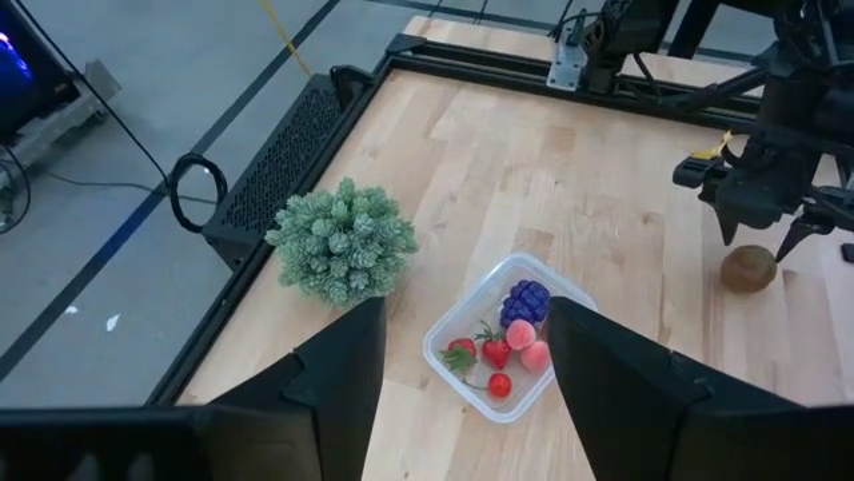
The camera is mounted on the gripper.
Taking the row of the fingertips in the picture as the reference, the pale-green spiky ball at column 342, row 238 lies above it.
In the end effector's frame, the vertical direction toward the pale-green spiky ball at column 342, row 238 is down.
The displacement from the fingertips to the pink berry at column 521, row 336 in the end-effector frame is 0.086 m to the right, 0.196 m down and 0.308 m forward.
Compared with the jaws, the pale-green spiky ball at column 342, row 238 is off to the left.
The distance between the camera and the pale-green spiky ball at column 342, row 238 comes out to 0.422 m.
